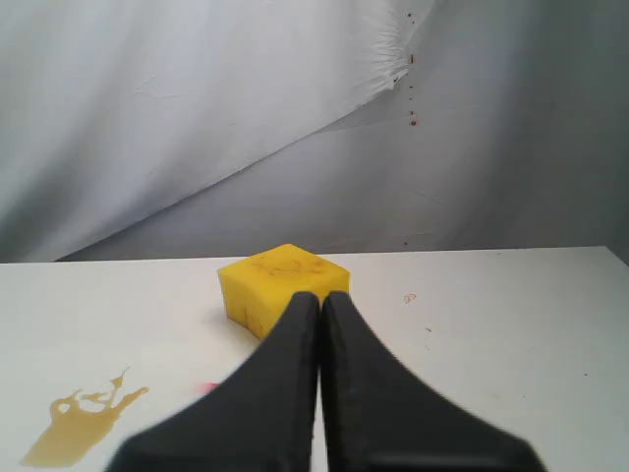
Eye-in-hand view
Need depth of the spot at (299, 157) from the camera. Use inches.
~35.1 in.
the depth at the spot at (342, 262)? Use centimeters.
~69.2 cm.
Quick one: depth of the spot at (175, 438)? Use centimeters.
~5.6 cm.
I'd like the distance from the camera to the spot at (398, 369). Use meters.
~0.081 m.
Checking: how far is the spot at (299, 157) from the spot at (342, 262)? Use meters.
~0.272 m.
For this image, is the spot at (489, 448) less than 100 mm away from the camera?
Yes.
